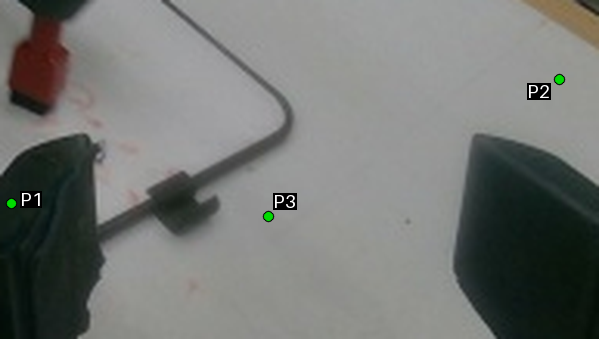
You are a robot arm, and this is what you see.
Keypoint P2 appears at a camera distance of 372 mm.
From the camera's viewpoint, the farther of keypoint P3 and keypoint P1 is keypoint P3.
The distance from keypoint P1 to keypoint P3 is 157 mm.
